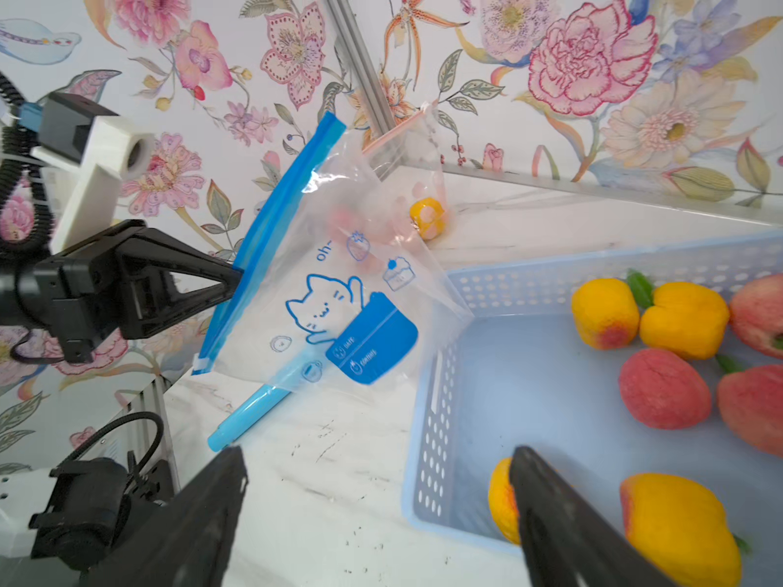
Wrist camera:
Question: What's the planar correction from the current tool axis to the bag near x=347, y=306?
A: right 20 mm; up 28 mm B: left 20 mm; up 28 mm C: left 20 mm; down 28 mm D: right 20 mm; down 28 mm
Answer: C

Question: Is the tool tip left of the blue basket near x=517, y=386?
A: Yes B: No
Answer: A

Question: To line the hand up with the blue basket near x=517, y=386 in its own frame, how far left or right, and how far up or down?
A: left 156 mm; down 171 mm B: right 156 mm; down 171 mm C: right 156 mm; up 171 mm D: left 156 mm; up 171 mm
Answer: B

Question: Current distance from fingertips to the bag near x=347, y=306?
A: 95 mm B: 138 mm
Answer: B

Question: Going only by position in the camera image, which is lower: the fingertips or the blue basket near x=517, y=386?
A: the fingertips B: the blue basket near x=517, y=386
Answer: A

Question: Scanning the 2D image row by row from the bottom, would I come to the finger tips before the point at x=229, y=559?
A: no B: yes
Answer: A

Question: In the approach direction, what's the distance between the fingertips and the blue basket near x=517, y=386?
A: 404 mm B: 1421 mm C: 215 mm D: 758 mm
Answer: C

